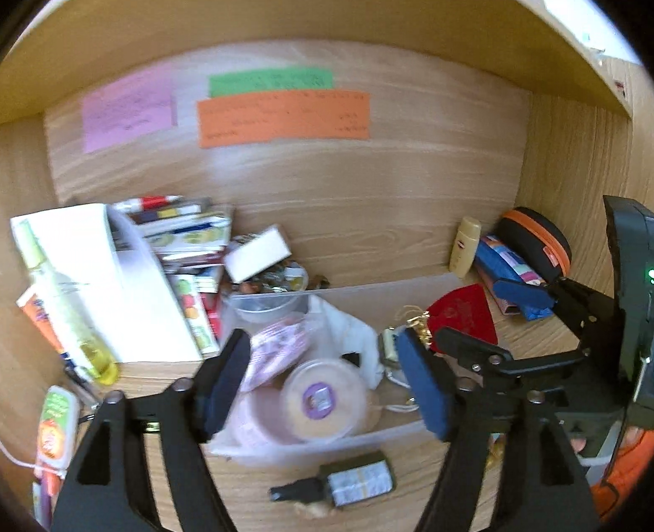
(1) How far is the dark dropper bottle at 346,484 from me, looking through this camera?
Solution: 131 millimeters.
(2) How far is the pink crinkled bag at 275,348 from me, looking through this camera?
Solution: 168 millimeters.
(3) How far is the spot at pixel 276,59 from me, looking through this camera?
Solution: 217 millimeters.
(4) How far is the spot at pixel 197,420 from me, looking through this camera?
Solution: 60 millimeters.
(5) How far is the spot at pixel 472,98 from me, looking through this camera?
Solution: 277 millimeters.
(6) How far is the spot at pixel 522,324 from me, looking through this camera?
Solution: 300 millimeters.
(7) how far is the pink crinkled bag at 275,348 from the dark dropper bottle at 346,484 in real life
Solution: 114 millimeters.
